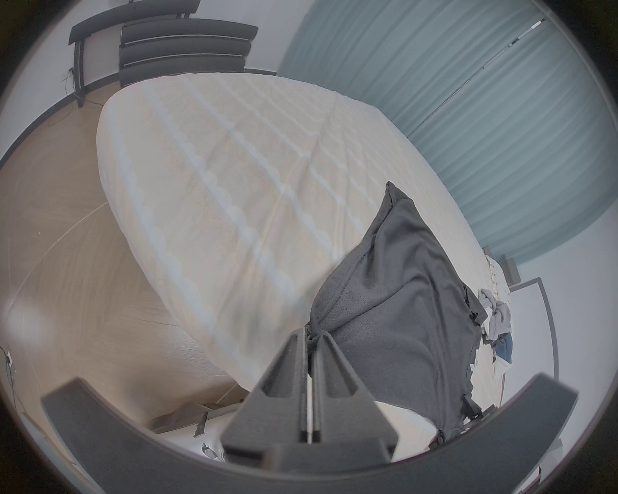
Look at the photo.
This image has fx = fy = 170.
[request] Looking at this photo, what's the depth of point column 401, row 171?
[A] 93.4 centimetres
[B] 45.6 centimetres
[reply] [B] 45.6 centimetres
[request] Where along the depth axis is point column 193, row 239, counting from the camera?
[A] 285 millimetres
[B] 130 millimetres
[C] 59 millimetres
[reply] [B] 130 millimetres
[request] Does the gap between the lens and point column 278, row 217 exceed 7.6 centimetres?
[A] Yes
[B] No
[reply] [A] Yes
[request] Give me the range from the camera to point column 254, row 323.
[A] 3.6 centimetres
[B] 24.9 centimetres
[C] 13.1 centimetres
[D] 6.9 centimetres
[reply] [C] 13.1 centimetres
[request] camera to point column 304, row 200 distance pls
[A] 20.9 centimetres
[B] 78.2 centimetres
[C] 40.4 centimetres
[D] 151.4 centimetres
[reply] [A] 20.9 centimetres
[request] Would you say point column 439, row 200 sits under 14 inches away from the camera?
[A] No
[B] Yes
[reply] [A] No
